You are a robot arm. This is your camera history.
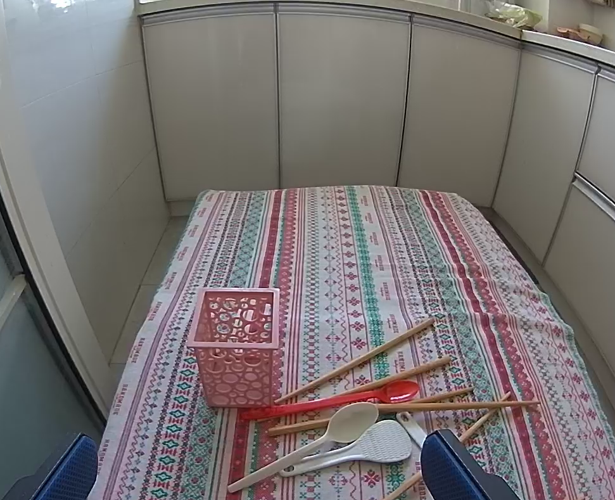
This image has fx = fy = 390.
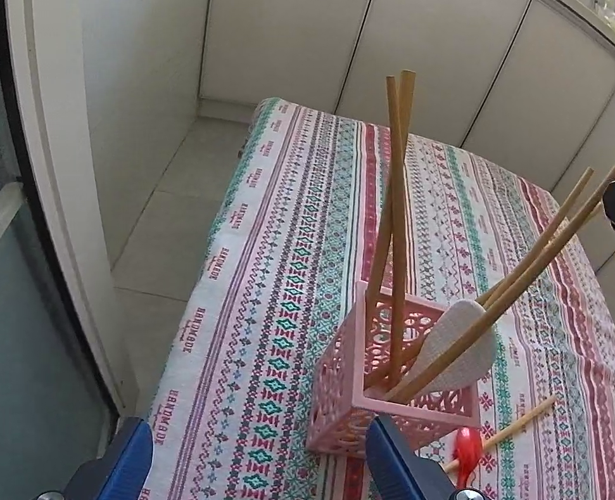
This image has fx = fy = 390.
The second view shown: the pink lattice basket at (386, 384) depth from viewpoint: 233 millimeters.
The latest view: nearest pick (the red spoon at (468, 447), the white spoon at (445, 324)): The white spoon.
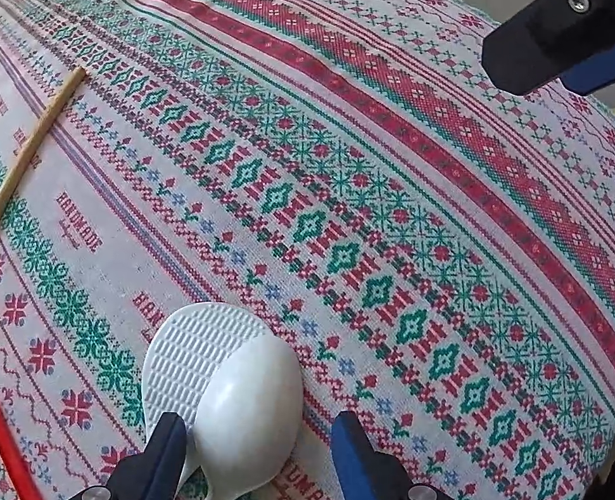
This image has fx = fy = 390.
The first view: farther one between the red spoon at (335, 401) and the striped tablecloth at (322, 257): The striped tablecloth.
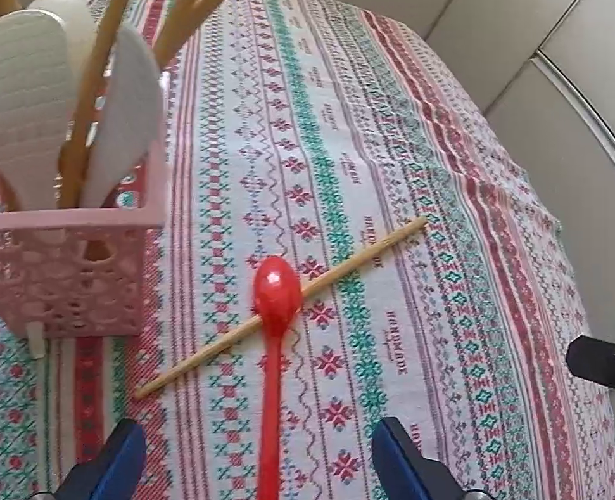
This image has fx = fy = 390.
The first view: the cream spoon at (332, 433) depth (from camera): 347 millimeters.
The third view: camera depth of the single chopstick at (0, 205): 156 millimeters.
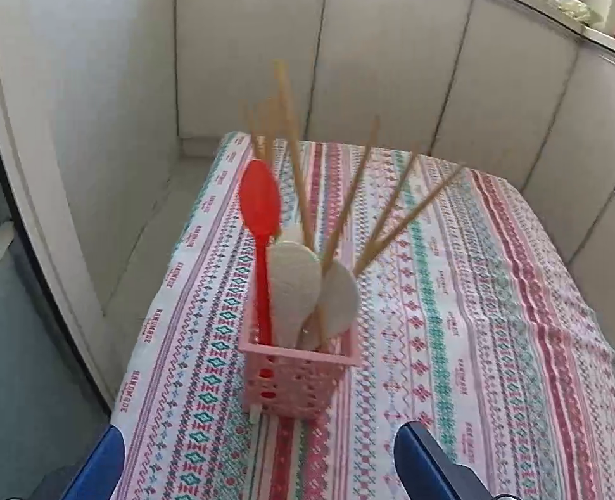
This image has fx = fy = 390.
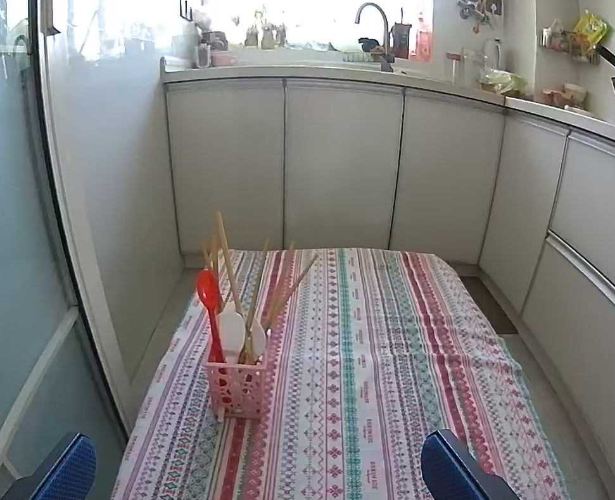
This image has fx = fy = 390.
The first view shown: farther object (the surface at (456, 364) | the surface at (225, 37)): The surface at (225, 37).
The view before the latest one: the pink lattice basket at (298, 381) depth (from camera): 259 millimeters.
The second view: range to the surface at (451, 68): 965 millimeters.
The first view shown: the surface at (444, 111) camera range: 1195 millimeters.
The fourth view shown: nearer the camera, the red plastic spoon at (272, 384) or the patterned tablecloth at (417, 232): The red plastic spoon.
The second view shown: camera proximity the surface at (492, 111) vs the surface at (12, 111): The surface at (12, 111).
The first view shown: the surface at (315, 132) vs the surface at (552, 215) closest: The surface at (552, 215).
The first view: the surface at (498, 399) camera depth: 396 millimeters.
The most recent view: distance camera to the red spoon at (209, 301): 457 millimeters.
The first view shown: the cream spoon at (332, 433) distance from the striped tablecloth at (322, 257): 317 millimeters.
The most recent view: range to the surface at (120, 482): 362 millimeters.
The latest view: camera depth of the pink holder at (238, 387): 459 millimeters.
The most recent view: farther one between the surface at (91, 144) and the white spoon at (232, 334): The surface at (91, 144).
